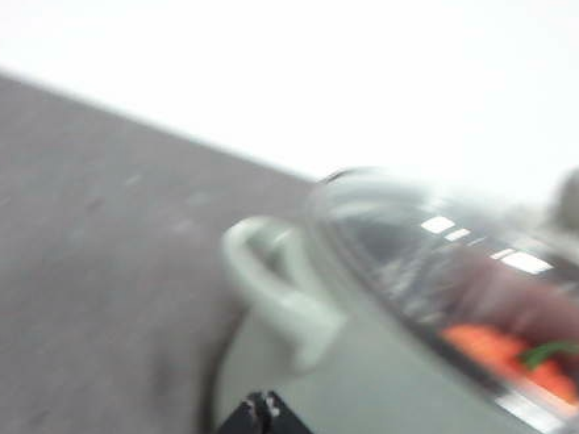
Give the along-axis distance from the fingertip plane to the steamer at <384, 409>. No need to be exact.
66 millimetres
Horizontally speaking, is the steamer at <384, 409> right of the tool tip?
yes
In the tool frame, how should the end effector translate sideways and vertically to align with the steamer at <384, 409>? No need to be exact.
right by 43 millimetres and down by 40 millimetres
